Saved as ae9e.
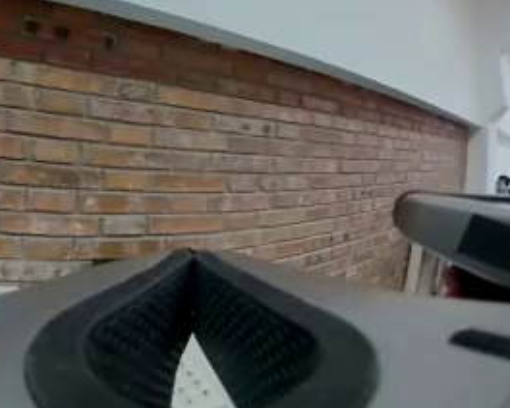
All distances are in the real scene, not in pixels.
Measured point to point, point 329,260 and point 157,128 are 0.908m apart.
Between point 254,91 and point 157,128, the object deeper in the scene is point 254,91.
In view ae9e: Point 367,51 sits 1.042m from the camera.
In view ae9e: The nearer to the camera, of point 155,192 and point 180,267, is point 180,267.
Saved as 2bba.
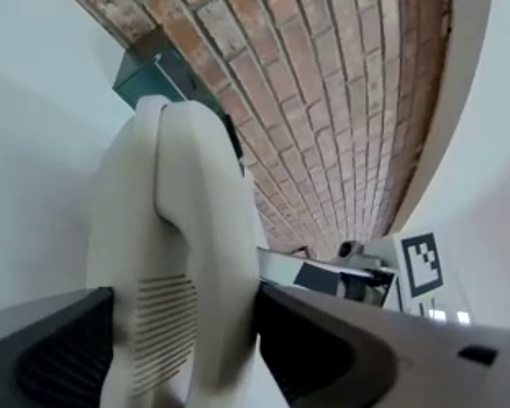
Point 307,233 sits 1.594m from the camera.
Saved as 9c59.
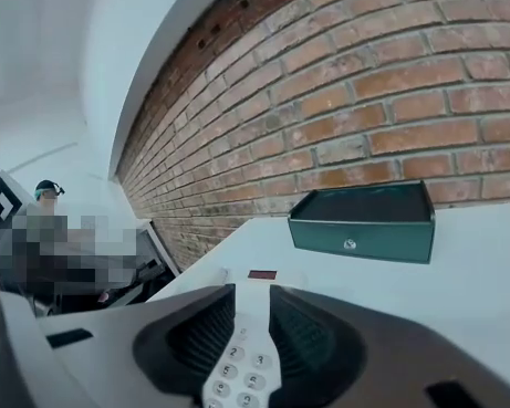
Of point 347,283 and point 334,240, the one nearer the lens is point 347,283.
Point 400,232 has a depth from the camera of 0.188m.
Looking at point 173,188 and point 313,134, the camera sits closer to point 313,134.
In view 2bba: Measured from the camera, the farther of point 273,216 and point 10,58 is point 273,216.
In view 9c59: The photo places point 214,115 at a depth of 0.515m.
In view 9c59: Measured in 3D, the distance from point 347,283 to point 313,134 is 0.318m.
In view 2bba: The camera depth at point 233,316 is 0.080m.
